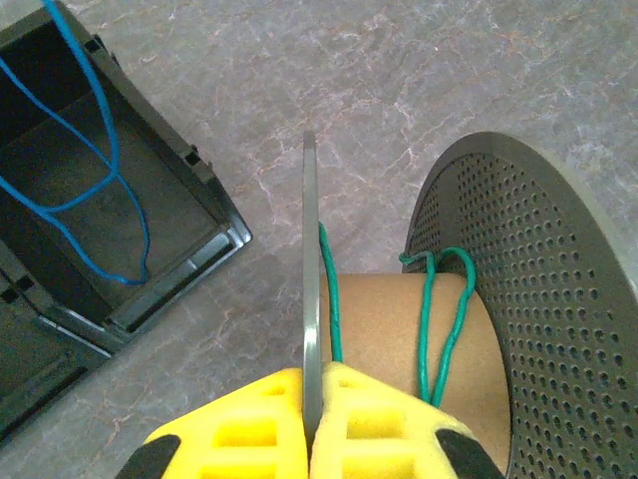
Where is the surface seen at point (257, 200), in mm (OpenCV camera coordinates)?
(-46, -33, 319)

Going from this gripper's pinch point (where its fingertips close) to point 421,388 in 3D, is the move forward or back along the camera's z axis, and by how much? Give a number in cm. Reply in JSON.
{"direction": "forward", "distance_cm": 2.8}

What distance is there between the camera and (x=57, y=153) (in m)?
0.29

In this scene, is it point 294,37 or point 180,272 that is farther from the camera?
point 294,37

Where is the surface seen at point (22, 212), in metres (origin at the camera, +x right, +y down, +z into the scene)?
(-0.204, -0.020, 0.272)

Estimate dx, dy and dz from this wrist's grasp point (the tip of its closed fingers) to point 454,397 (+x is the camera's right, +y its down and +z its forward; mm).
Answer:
(44, 16, 31)

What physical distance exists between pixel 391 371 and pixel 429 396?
1.5 centimetres

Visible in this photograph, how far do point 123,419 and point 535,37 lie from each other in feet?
1.68

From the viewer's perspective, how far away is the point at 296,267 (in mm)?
318

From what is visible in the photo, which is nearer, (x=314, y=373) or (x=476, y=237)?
(x=314, y=373)

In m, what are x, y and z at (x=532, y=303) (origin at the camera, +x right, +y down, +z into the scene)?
(0.061, 0.018, 0.108)

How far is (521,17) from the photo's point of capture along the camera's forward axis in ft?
1.31

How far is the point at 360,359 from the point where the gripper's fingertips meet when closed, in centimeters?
3.2

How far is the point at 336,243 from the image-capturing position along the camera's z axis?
32.8 centimetres

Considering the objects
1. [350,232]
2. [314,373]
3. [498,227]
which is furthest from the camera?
[350,232]

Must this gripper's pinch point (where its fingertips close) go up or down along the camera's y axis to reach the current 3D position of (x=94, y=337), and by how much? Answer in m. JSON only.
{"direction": "down", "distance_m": 0.024}

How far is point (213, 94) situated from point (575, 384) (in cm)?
31.4

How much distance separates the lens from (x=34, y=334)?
27.1cm

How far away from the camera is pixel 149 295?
253 millimetres

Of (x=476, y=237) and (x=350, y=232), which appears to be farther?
(x=350, y=232)

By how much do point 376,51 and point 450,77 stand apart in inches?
2.99

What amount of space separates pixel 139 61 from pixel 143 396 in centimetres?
26.1

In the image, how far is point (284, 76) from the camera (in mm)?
338

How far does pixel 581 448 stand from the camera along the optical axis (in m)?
0.09

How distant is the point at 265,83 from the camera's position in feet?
1.09

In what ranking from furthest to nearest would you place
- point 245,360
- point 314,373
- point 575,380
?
point 245,360
point 575,380
point 314,373

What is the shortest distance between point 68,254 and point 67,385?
0.09 metres
